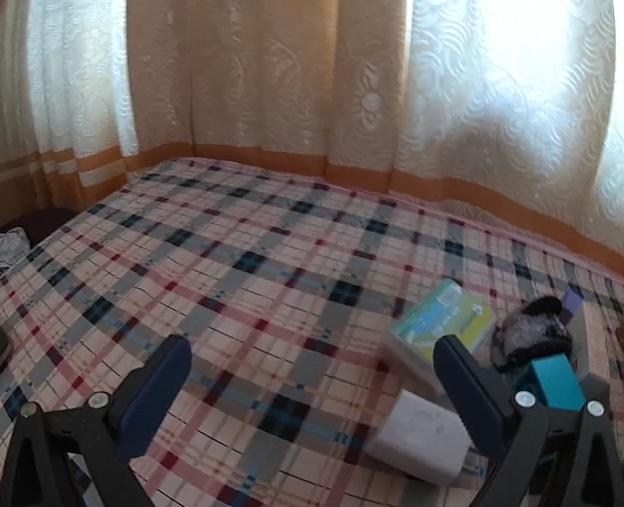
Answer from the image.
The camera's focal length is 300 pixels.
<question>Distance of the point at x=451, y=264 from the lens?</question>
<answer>25.5 cm.</answer>
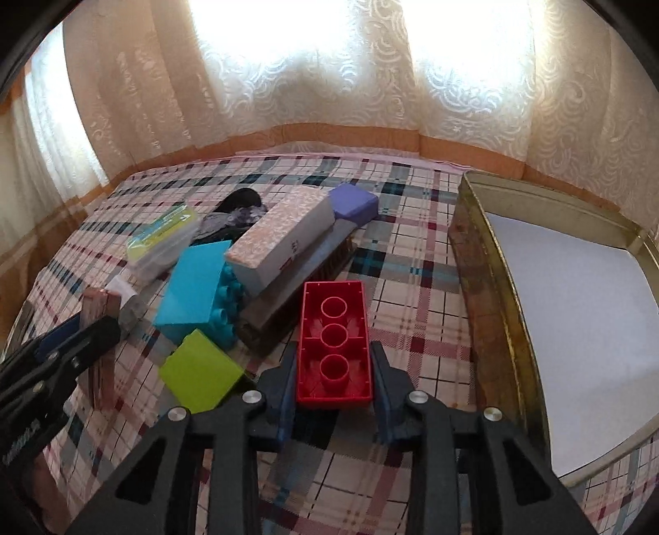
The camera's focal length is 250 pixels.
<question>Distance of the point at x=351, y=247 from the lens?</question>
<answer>17.3 cm.</answer>
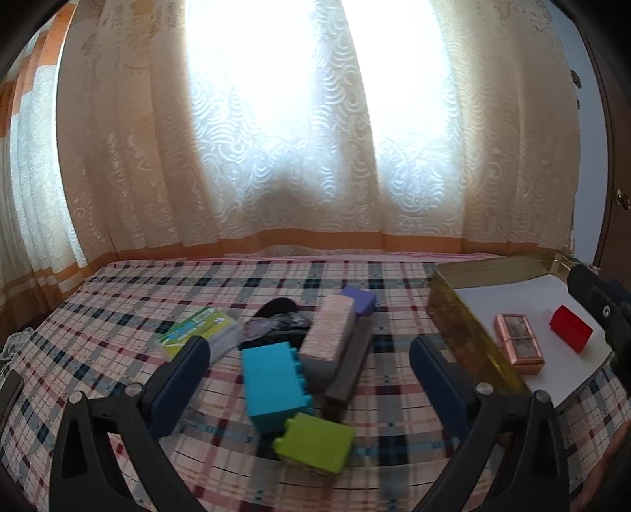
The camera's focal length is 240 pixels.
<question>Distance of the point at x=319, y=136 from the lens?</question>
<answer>30.2 cm.</answer>
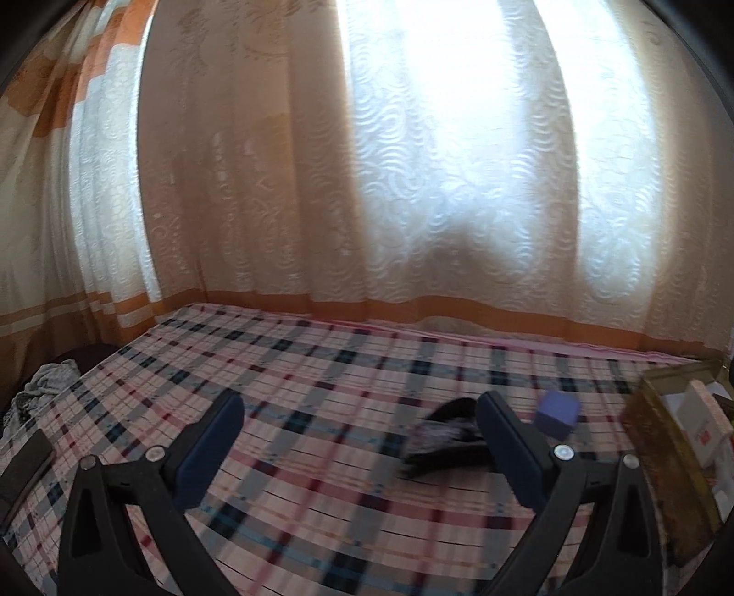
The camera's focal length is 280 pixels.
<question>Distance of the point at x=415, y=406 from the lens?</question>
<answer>23.6 cm.</answer>
